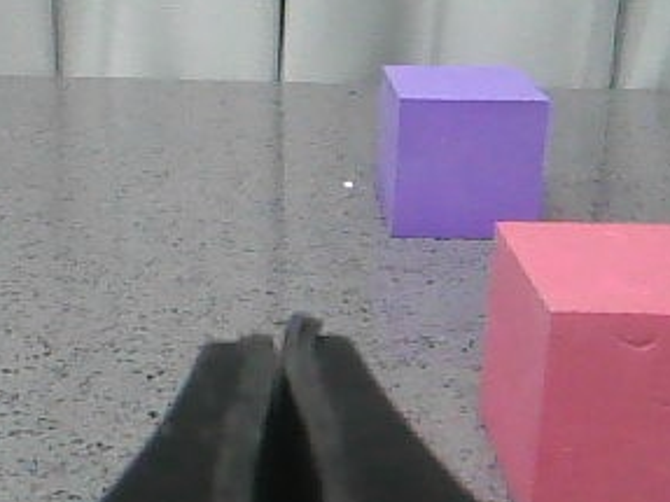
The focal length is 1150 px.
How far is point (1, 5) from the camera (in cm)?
70.3
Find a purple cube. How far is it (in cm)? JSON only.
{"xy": [463, 131], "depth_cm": 46.3}
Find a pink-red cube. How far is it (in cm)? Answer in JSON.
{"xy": [638, 342], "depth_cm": 27.2}
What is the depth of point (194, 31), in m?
0.714
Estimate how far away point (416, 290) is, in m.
0.426
